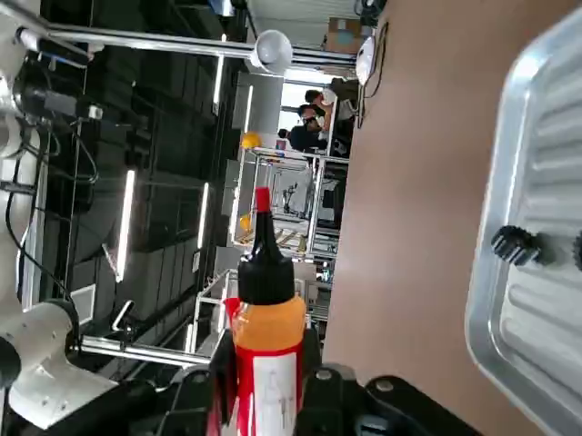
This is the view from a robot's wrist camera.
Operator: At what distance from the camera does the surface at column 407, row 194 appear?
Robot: 46.9 cm
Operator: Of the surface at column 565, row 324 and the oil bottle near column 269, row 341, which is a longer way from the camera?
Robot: the surface at column 565, row 324
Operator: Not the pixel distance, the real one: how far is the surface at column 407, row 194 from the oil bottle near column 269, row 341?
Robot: 39.2 cm
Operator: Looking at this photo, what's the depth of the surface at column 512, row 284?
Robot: 20.9 cm
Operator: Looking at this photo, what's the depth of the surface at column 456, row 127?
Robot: 33.5 cm
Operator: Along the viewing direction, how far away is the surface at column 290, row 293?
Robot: 12.7 cm
